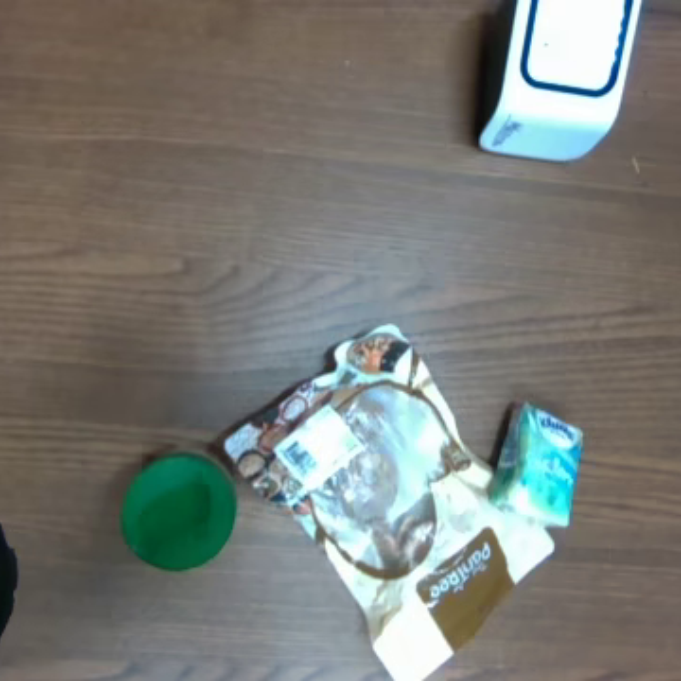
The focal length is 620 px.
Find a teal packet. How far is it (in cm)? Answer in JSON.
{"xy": [532, 490], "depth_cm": 42.3}
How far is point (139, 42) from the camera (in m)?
0.461
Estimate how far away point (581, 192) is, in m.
0.497
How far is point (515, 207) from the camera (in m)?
0.488
